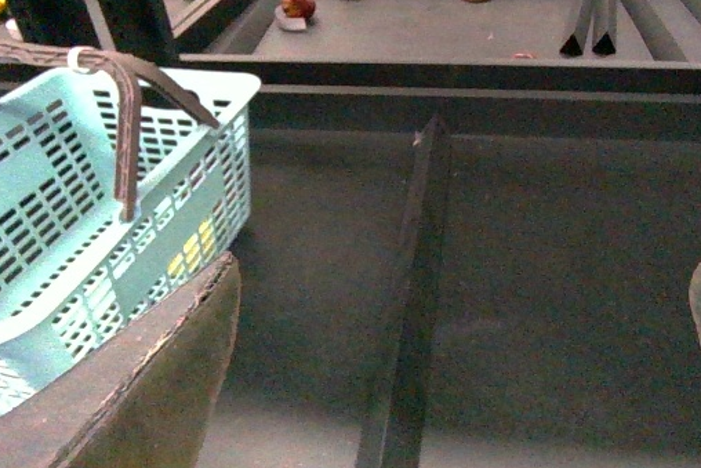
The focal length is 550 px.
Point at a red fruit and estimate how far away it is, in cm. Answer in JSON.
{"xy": [298, 4], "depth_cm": 125.9}
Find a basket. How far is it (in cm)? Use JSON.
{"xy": [43, 138], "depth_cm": 63.7}
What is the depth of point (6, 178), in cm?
59.7
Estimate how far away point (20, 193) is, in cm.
61.2
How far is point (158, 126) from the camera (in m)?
0.655
